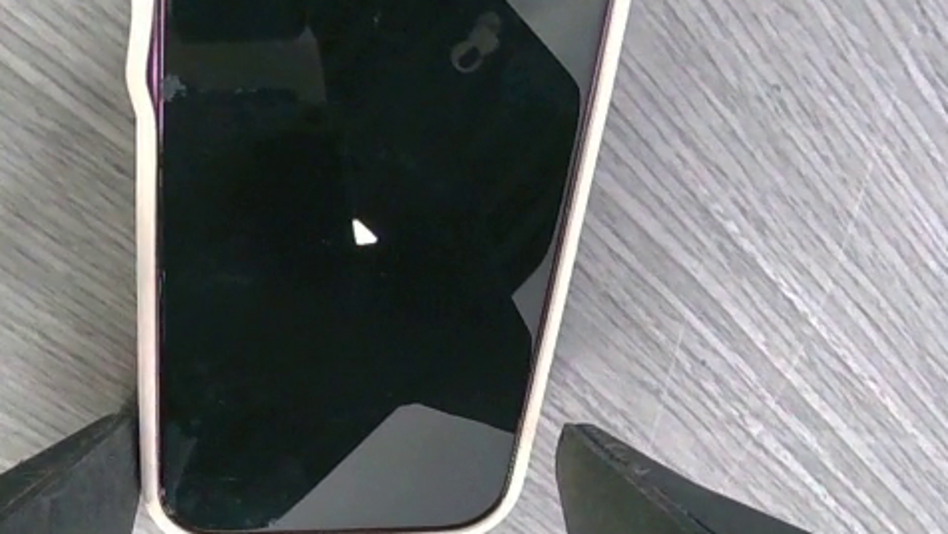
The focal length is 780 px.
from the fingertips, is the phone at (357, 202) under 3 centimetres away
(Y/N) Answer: N.
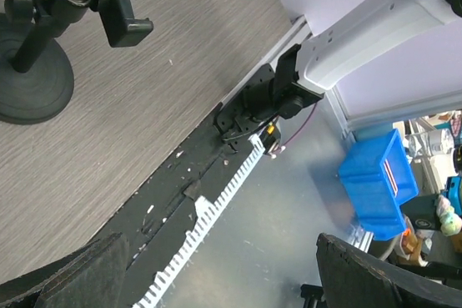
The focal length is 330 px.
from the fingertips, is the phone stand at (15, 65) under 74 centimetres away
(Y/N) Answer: Y.
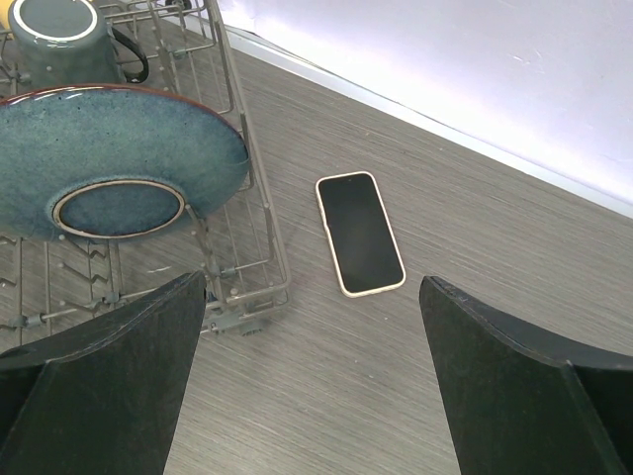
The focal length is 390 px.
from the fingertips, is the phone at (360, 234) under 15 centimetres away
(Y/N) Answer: N.
